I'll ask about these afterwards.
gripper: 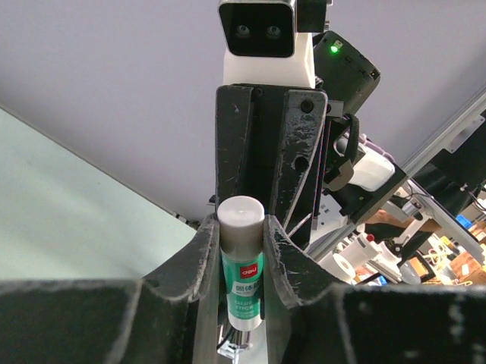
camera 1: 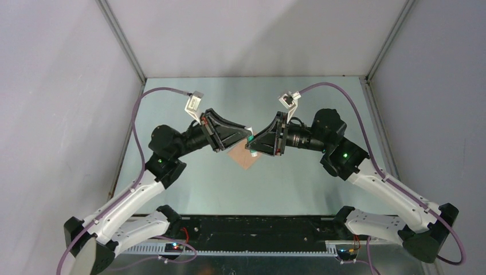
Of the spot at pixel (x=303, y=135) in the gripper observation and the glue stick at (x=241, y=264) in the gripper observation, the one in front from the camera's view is the glue stick at (x=241, y=264) in the gripper observation.
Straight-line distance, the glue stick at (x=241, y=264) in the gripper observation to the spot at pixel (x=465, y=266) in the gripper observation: 441.2 centimetres.
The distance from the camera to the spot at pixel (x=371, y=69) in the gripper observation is 25.0 centimetres.
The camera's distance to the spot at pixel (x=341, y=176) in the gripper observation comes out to 33.3 centimetres.
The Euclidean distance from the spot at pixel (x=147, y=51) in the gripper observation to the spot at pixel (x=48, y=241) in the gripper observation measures 44.3 centimetres.
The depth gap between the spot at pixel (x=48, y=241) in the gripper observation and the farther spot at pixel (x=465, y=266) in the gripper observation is 308.7 centimetres.
